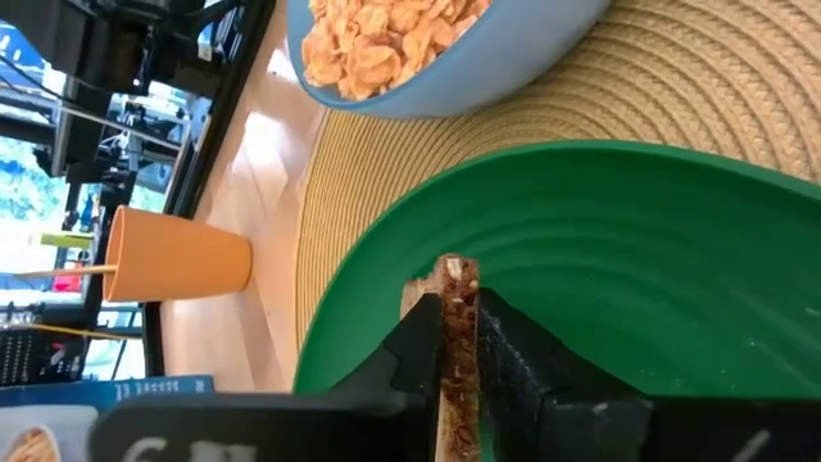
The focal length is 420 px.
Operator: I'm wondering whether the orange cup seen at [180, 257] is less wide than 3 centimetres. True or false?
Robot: False
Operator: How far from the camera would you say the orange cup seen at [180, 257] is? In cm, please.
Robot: About 33.5 centimetres from the camera.
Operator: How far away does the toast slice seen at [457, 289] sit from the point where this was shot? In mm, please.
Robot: The camera is 101 millimetres from the toast slice seen at [457, 289].
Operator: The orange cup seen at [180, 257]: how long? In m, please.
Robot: 0.122 metres, roughly.
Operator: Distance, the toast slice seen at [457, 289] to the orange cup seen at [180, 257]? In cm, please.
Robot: They're about 30.8 centimetres apart.
